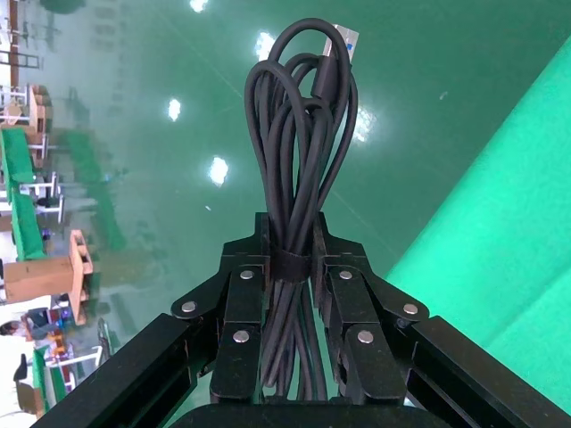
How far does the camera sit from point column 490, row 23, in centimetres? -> Approximately 38.0 centimetres
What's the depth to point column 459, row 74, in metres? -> Approximately 0.408 metres
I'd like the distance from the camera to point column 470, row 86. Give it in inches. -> Approximately 15.7 inches
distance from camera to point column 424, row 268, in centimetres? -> Approximately 41.4 centimetres
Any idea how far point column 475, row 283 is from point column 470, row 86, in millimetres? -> Approximately 196 millimetres
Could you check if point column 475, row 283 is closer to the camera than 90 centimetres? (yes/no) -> Yes
